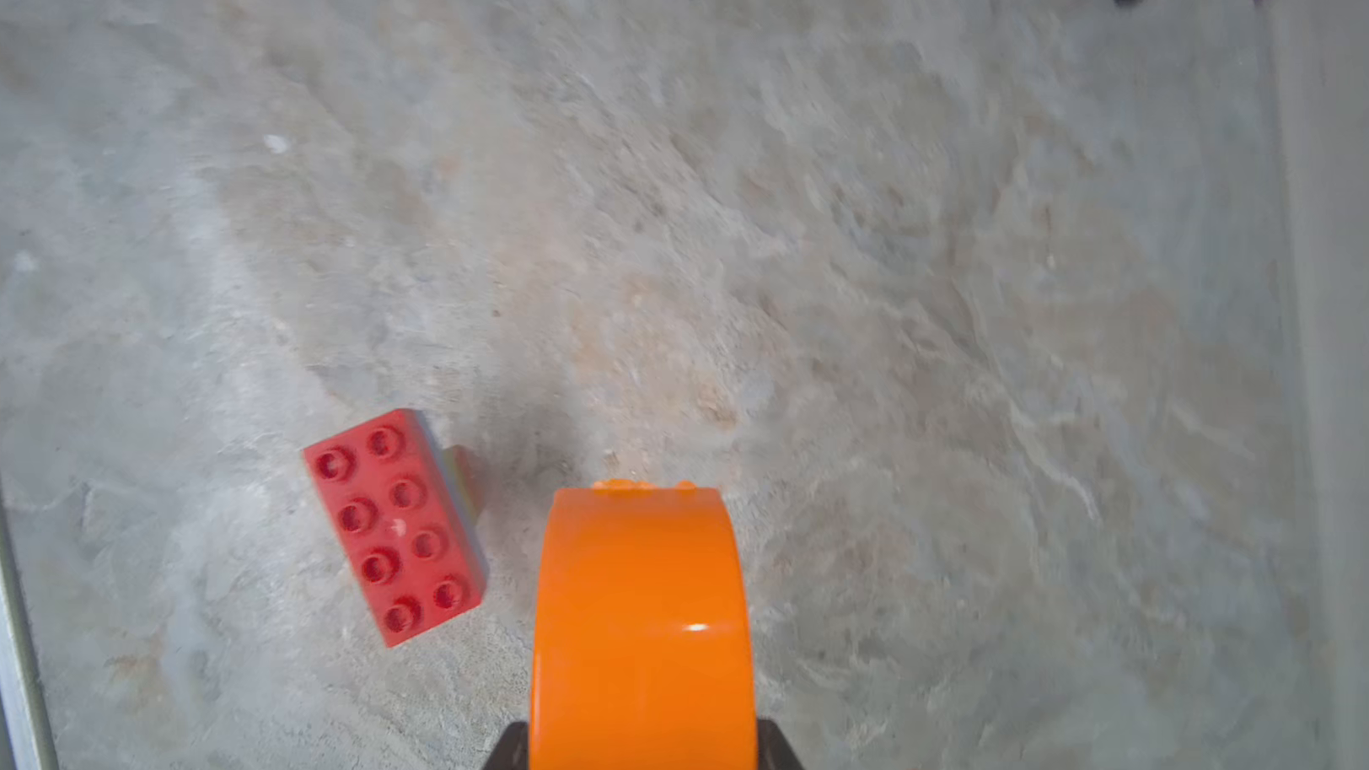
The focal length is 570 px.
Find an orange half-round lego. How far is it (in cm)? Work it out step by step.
Position in the image: (641, 740)
Edges: (532, 685), (753, 685)
Apparent size = 753 - 532 = 221 px
True size ≈ 3.0 cm
Distance = focal length · true size / apparent size = 570 · 3.0 / 221 = 7.7 cm
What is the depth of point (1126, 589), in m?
0.35
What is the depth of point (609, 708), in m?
0.08
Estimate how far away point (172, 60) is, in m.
0.25
